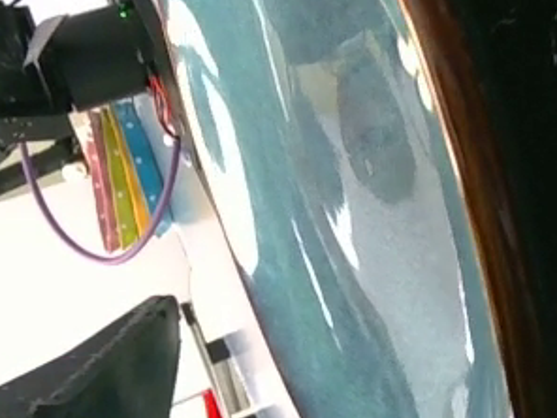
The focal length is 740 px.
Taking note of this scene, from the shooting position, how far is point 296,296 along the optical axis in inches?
9.40

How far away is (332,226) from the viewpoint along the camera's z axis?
20.2 centimetres

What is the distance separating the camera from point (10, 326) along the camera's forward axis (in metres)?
2.32

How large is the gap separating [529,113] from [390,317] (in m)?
0.08

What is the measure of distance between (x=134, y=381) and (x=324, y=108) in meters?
0.09

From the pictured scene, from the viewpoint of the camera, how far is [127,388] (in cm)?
11.3

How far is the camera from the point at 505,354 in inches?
3.50

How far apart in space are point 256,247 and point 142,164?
0.69 metres

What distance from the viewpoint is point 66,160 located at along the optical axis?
1512 mm

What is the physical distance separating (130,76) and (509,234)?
17.53 inches

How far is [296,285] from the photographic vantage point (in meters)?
0.24

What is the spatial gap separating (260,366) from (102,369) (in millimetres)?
521

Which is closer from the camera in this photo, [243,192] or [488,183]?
[488,183]

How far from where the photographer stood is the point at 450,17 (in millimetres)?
82

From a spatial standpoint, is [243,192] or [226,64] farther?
[243,192]

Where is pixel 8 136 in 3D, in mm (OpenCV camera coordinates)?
(-171, -46, 484)

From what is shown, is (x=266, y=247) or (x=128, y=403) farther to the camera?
(x=266, y=247)

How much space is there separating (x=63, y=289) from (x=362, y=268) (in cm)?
224.2

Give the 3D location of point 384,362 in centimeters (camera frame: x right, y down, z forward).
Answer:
(2.8, 4.0, 18.9)

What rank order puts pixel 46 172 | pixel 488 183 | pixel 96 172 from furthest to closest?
pixel 46 172
pixel 96 172
pixel 488 183

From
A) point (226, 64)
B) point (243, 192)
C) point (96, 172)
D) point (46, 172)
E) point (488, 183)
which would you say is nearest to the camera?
point (488, 183)

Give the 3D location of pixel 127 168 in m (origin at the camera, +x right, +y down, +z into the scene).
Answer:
(-0.188, -0.051, 0.944)

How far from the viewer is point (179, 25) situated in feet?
0.85
